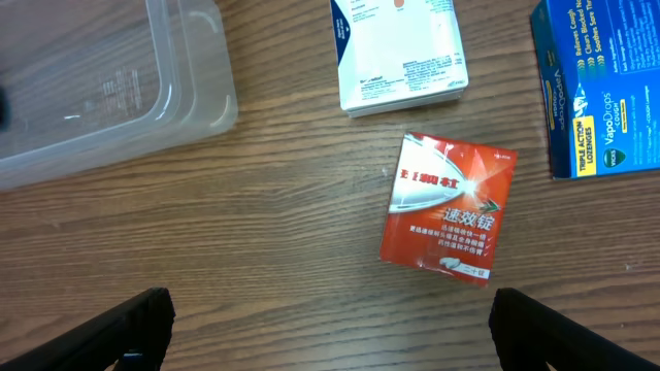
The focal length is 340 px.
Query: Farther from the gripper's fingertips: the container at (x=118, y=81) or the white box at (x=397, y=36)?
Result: The container.
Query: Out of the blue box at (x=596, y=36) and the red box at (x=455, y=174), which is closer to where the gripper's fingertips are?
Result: The red box.
